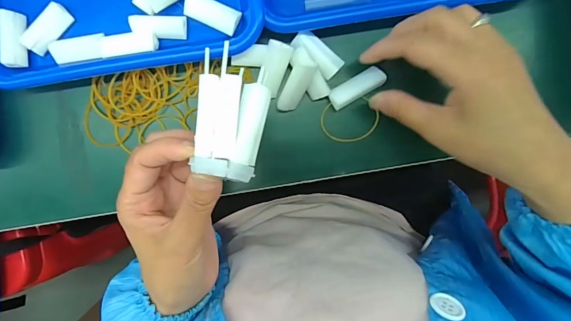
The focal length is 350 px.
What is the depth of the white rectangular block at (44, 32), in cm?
29.9
